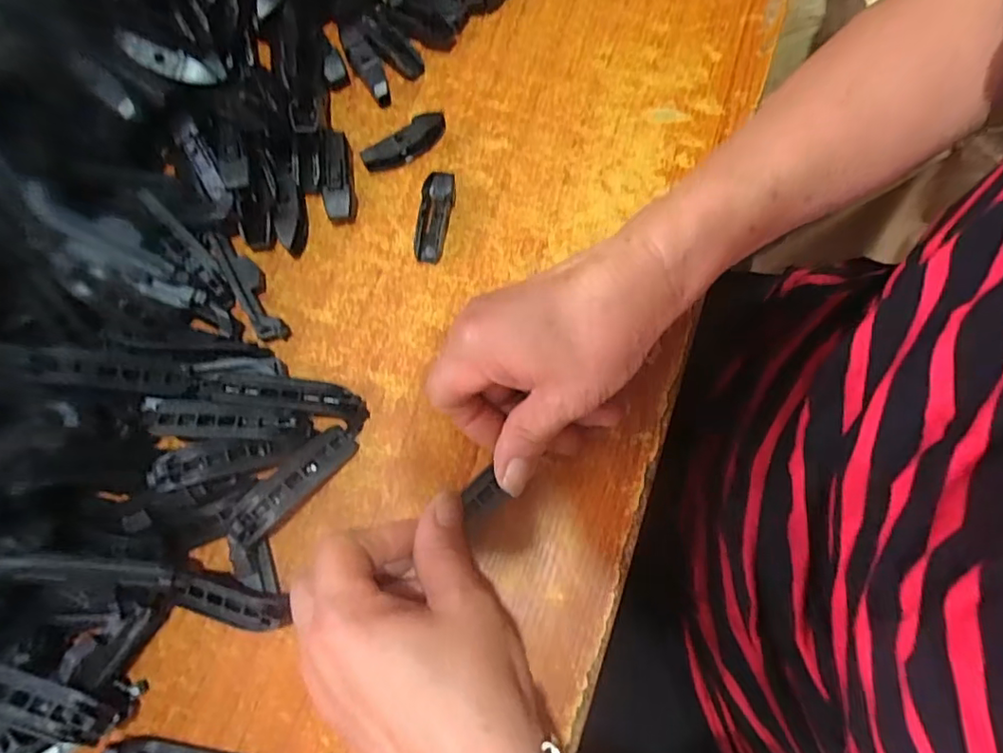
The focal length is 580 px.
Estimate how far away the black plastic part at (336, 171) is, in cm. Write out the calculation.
Opposite edges: (331, 129), (341, 224)
Physical size ≈ 5.5 cm
Size in pixels = √((341 − 331)² + (224 − 129)²) = 96 px
Depth = focal length × physical size ÷ size in pixels = 580 × 5.5 ÷ 96 = 33.2 cm
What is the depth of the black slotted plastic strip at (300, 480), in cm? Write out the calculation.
Opposite edges: (229, 540), (350, 431)
Physical size ≈ 8.0 cm
Size in pixels = √((350 − 229)² + (540 − 431)²) = 163 px
Depth = focal length × physical size ÷ size in pixels = 580 × 8.0 ÷ 163 = 28.5 cm
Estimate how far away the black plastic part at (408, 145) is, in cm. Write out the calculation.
Opposite edges: (366, 169), (444, 118)
Physical size ≈ 5.4 cm
Size in pixels = √((444 − 366)² + (169 − 118)²) = 93 px
Depth = focal length × physical size ÷ size in pixels = 580 × 5.4 ÷ 93 = 33.7 cm
